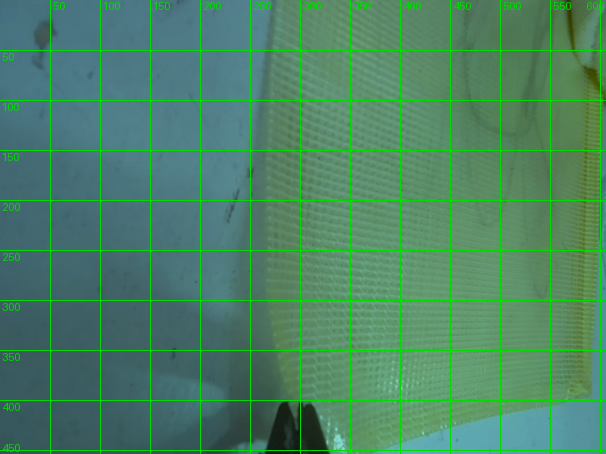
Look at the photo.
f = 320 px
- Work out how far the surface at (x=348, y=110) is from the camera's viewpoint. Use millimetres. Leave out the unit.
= 110
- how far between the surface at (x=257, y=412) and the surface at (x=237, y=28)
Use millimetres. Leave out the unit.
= 110
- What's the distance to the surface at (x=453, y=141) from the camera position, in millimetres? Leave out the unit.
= 138
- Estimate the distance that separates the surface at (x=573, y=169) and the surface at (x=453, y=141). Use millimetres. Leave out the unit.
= 126
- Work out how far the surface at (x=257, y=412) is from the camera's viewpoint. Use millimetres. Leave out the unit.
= 98
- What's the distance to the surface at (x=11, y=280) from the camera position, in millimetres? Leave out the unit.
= 68
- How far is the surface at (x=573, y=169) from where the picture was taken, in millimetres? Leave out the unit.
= 207
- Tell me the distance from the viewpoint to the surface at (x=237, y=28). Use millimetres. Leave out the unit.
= 95
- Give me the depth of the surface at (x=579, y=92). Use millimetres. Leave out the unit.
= 217
